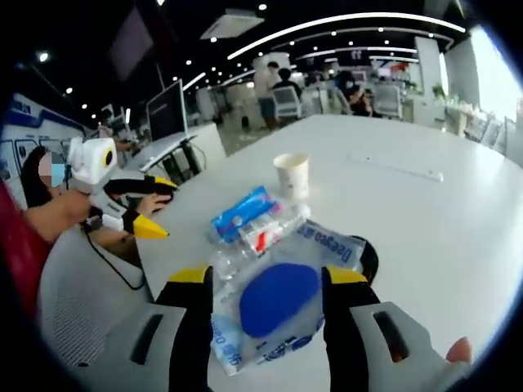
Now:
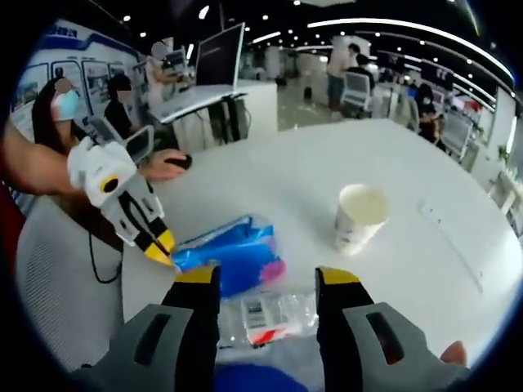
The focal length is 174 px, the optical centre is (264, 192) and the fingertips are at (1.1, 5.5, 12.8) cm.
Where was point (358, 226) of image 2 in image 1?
[290, 171]
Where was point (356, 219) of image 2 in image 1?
[287, 167]
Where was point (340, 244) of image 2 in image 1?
[289, 192]
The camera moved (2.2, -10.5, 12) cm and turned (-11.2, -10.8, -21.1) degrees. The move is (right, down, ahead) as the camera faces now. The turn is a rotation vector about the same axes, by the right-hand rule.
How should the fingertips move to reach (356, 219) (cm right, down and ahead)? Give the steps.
Match in image 1: (287, 167)
Lens distortion: large, but it mostly cancels out here
With the camera's turn undone = (287, 167) rotated by (11.2, 10.8, 21.1) degrees = (338, 147)
Disparity in y = 147 - 219 = -72 px
Pixels from centre = 147 - 192 = -45 px
Depth = (focal length * move down - pixels from centre * move ahead) / disparity = (174 * (-10.5) - (-45) * 12) / (-72) = (-1827 - (-540)) / (-72) = -1287 / (-72) = 17.9 cm
Right of the camera ~ 10.6 cm
Down from the camera ~ 3.0 cm
From the fingertips = (right, down, depth) - fingertips = (10.6, 3.0, 17.9) - (1.1, 5.5, 12.8) = (9.5, -2.5, 5.1) cm
Between the fingers? no
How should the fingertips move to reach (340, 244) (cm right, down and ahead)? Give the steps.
Match in image 1: (289, 192)
Lens distortion: too large to triangulate
Estimated depth ~ 21.4 cm
Right of the camera ~ 10.3 cm
Down from the camera ~ 7.1 cm
From the fingertips = (right, down, depth) - fingertips = (10.3, 7.1, 21.4) - (1.1, 5.5, 12.8) = (9.2, 1.6, 8.6) cm
Between the fingers? no
